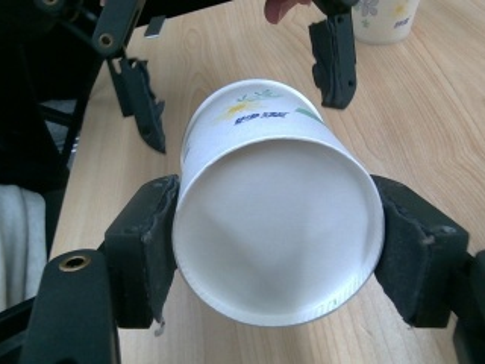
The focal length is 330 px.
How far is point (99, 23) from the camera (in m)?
0.129
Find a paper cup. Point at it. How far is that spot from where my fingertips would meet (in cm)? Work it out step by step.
Where the fingertips would meet: at (269, 201), depth ~ 11.2 cm
Paper cup: at (278, 226), depth ~ 8.0 cm
Forward = object depth - fingertip depth = 8.0 - 11.2 = -3.2 cm
Right of the fingertips ~ 0.0 cm
Down from the fingertips ~ 0.4 cm
Total distance = sqrt(forward**2 + right**2 + down**2) = sqrt((-3.2)**2 + 0.0**2 + 0.4**2) = 3.2 cm
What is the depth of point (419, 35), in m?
0.317
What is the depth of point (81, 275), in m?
0.064
